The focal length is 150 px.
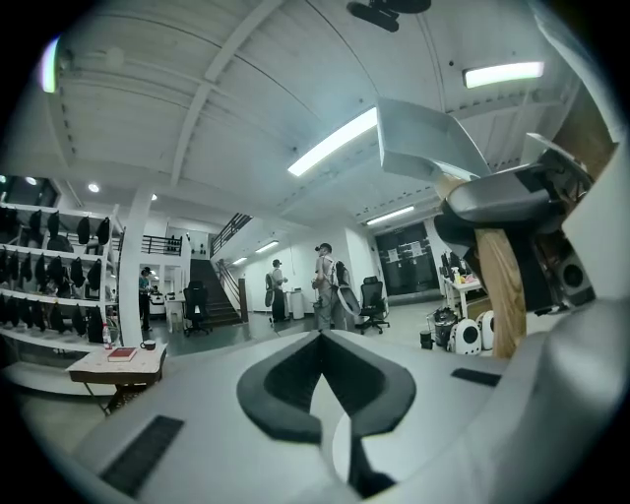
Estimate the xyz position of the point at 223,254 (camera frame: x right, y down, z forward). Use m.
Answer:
(-3.275, 0.016, 4.788)

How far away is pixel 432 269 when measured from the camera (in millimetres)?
4086

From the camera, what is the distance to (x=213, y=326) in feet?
9.964

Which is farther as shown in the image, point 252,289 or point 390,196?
point 252,289

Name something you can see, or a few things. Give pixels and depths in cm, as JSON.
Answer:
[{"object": "staircase", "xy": [211, 294], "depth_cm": 403.1}]

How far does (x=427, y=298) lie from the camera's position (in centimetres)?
412.3

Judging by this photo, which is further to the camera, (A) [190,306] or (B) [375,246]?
(B) [375,246]

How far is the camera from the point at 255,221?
3.699 metres

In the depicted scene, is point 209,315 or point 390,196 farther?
point 390,196

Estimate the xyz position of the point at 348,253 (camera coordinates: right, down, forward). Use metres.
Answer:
(0.742, -0.012, 3.341)

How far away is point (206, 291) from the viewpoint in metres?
2.570

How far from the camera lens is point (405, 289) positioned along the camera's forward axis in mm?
4577

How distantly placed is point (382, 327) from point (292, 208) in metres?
3.119

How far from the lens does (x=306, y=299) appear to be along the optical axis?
3849 millimetres

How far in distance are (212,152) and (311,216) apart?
2.580 meters

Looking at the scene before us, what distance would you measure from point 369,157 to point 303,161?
983mm

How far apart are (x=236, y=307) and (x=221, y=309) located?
518 millimetres

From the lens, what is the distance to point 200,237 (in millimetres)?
5356
